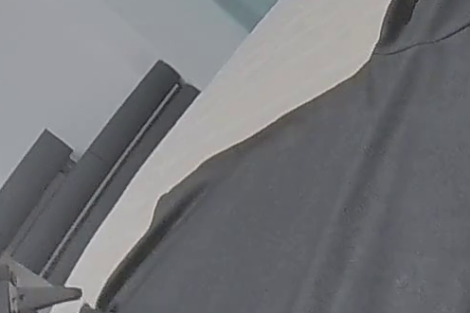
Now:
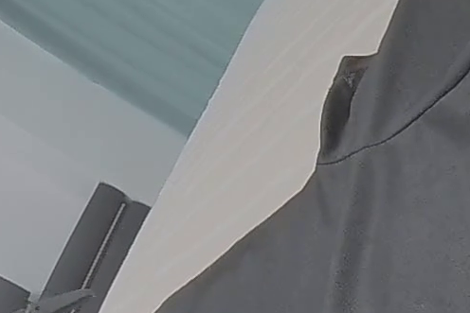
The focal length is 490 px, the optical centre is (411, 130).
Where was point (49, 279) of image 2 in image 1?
[94, 140]
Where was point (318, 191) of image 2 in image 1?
[368, 77]
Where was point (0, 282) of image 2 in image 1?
[46, 137]
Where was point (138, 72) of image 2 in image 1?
out of view
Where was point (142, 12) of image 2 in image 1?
out of view
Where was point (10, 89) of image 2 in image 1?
out of view
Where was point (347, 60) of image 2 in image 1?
out of view
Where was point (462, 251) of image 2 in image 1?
out of view
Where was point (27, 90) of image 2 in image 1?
out of view
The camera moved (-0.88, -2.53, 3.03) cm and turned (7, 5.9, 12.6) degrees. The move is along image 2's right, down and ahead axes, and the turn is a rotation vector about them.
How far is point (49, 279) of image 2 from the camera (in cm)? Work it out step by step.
Match in image 1: (94, 140)
Lens distortion: too large to triangulate
Depth ≈ 181.6 cm
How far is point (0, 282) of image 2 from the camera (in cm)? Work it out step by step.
Match in image 1: (46, 137)
Lens distortion: too large to triangulate
Depth ≈ 170.1 cm
